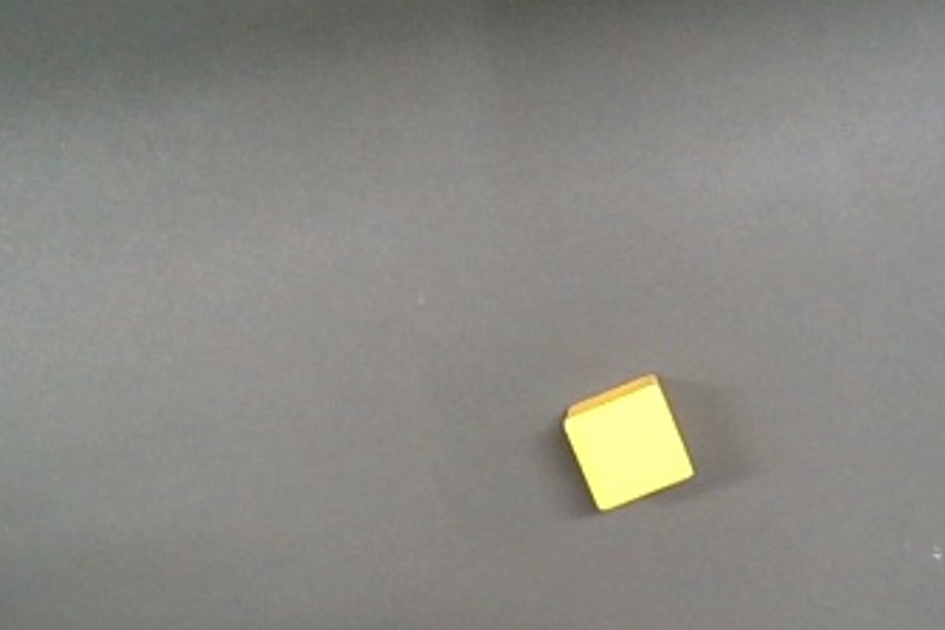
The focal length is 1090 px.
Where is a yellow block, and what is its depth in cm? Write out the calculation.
Position in the image: (625, 442)
Edge pixels: (606, 391), (647, 493)
Apparent span = sqrt((647 - 606)^2 + (493 - 391)^2) = 110 px
Physical span: about 5.4 cm
Distance = focal length * physical span / apparent span = 1090 * 5.4 / 110 = 53.5 cm
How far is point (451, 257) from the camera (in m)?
0.581
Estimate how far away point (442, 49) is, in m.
0.566
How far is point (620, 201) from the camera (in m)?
0.572
